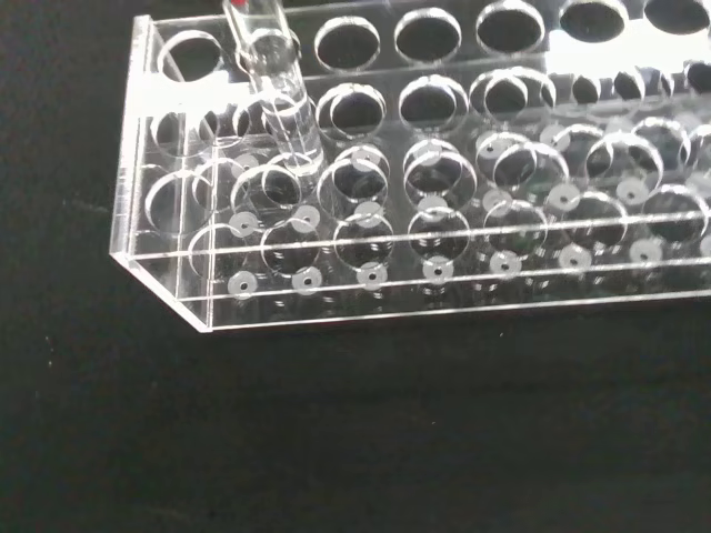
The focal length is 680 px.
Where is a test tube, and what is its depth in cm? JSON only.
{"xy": [258, 21], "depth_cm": 18.7}
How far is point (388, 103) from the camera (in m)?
0.202
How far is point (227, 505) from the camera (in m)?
0.226
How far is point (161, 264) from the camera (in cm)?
20.0
